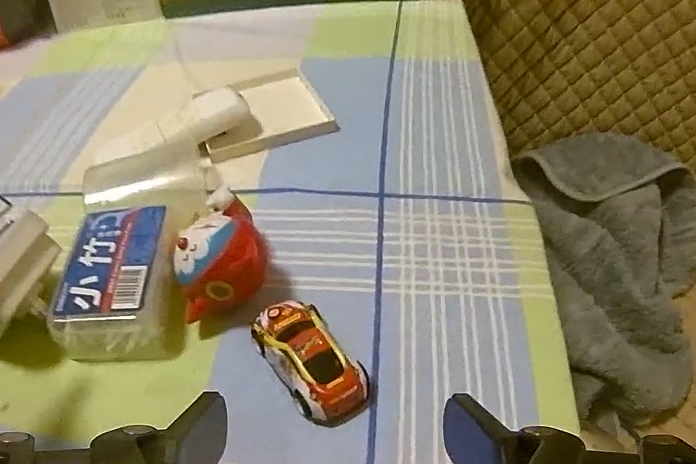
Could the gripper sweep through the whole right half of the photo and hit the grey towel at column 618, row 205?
Yes.

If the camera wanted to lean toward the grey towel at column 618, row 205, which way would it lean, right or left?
Right.

